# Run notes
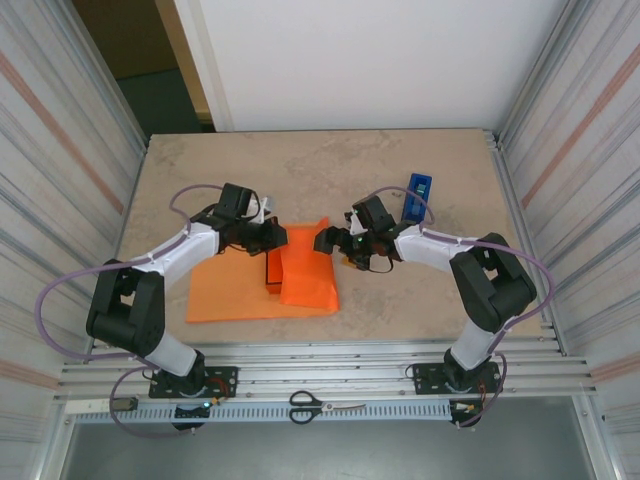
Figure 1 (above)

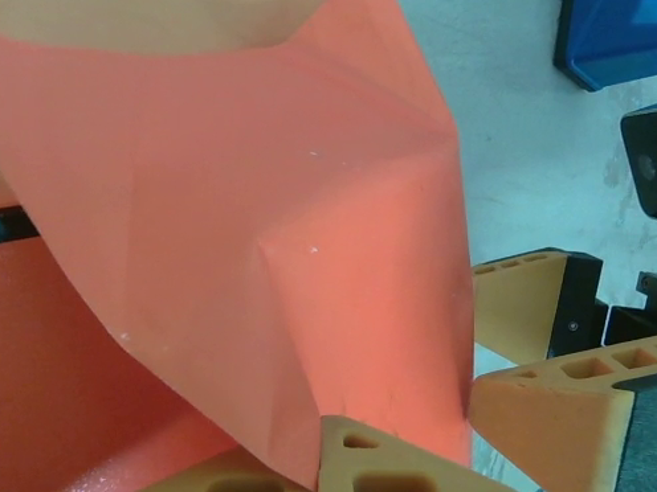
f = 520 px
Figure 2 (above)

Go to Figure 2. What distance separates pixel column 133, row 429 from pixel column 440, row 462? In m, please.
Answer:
approx 0.058 meters
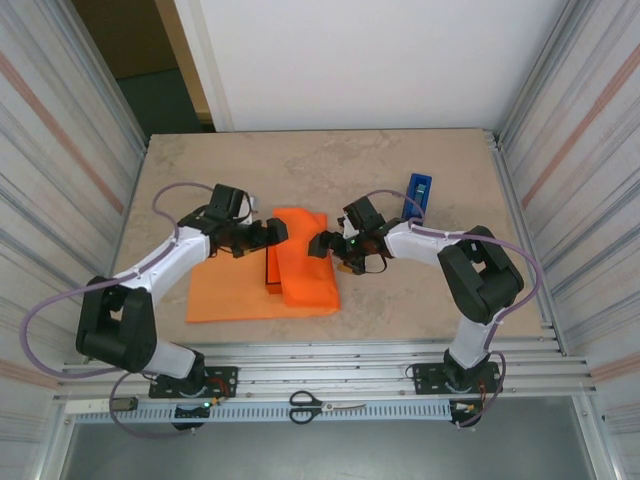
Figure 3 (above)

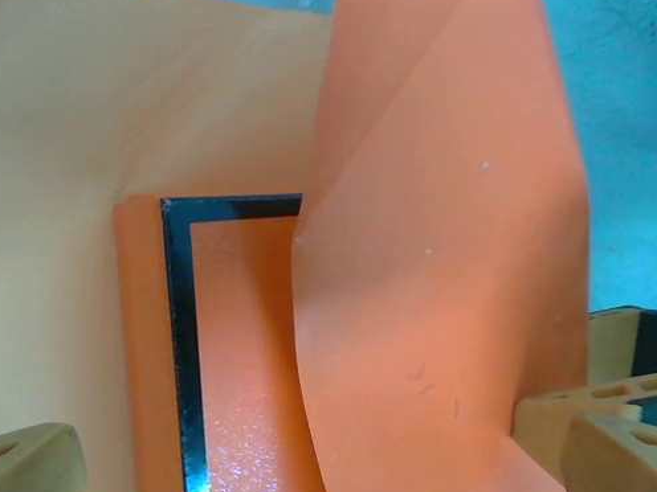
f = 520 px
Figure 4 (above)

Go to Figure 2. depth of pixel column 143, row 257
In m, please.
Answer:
Its depth is about 0.093 meters.
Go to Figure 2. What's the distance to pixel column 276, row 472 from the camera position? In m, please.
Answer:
That's 0.071 meters.
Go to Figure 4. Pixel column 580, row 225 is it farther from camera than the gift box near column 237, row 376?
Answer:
yep
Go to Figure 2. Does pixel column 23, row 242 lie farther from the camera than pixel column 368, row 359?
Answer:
nope
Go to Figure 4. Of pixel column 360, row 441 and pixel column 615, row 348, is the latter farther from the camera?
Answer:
yep
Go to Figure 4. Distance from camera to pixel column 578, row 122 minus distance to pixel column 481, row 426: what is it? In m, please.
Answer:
Depth difference is 0.133 meters.
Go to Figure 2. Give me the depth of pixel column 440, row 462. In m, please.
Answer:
About 0.073 meters from the camera.
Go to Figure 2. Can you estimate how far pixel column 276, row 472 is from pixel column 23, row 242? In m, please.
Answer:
Best guess: 0.054 meters.
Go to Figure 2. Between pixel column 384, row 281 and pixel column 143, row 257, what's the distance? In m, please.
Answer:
Just about 0.068 meters.
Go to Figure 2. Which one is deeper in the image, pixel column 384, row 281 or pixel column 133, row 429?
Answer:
That's pixel column 384, row 281.
